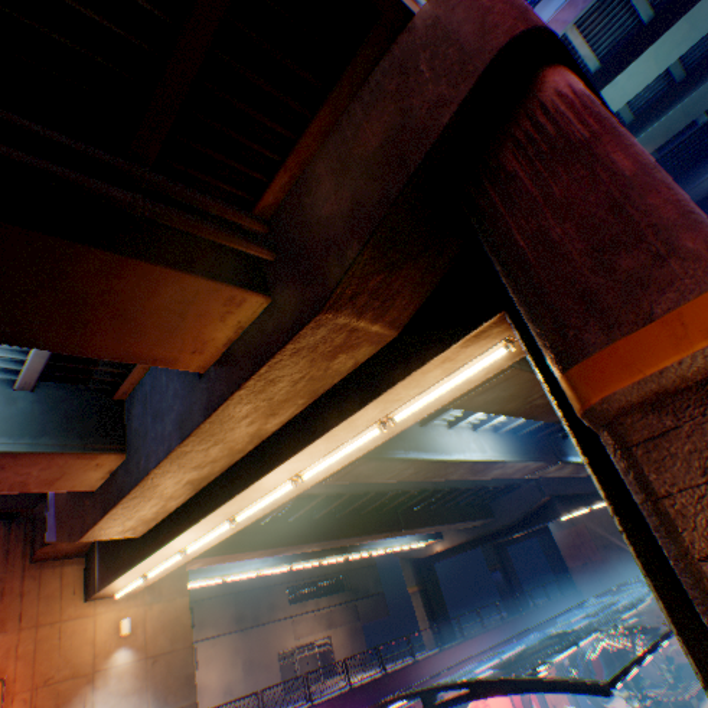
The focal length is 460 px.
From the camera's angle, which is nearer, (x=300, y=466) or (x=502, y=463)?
(x=300, y=466)

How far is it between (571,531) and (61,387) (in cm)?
4487

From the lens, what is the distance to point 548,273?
4089mm

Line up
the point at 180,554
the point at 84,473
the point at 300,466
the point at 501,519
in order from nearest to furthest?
the point at 300,466
the point at 84,473
the point at 180,554
the point at 501,519

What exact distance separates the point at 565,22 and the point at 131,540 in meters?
27.7

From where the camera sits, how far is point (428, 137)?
15.3 ft

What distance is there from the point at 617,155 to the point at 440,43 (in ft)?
7.26

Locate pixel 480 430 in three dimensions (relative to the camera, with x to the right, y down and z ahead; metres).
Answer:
(5.38, 3.22, 19.81)

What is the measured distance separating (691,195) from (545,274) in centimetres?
4121

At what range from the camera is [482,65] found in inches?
169

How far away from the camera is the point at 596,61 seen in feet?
76.9

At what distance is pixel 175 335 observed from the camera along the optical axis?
6517mm

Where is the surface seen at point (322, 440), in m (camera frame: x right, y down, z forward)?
(-0.52, 1.39, 7.50)

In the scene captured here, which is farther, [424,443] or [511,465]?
[511,465]

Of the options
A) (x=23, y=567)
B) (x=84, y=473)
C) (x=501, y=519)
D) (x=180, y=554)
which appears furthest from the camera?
(x=501, y=519)

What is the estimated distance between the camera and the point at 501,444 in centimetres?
2031

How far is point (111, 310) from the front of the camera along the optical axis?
5.75 m

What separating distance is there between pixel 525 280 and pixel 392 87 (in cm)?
278

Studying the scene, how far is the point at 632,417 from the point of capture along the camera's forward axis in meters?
3.56

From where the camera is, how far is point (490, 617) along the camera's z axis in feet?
191

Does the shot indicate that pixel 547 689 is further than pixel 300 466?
Yes

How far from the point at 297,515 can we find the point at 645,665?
109ft

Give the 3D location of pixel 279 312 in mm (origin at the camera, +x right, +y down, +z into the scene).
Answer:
(-1008, -568, 6137)
